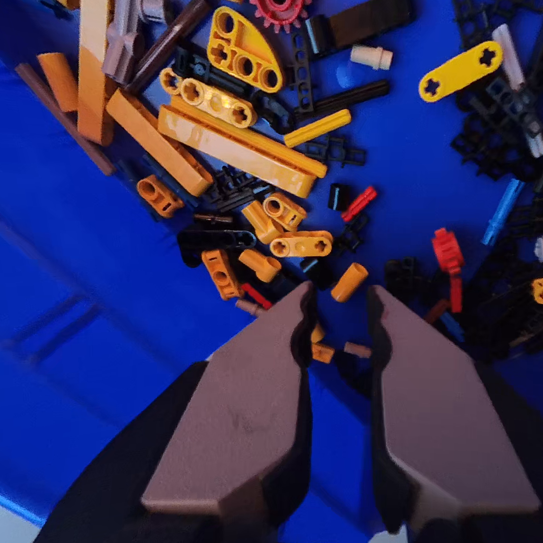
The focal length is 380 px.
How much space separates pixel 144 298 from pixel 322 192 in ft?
0.244

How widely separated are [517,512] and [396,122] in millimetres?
118

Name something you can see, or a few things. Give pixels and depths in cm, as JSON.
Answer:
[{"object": "small yellow connector", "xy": [349, 281], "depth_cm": 14.9}, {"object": "blue bin", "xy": [13, 262], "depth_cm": 12.2}]

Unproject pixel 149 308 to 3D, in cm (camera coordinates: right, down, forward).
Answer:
(-4.0, 1.4, 14.4)

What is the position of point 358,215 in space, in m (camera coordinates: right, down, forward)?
(0.034, -0.020, 0.143)

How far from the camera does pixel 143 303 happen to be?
0.143 metres

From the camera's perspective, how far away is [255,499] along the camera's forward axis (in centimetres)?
6.3

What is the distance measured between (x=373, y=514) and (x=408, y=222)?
0.128 m

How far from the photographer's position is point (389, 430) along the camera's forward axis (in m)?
0.070

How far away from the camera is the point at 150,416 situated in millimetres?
82

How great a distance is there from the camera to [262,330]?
0.106 m

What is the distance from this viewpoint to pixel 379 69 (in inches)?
4.94

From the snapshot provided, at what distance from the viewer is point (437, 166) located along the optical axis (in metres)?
0.131

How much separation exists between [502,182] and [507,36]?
0.042 metres

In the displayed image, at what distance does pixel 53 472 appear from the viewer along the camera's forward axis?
100 millimetres
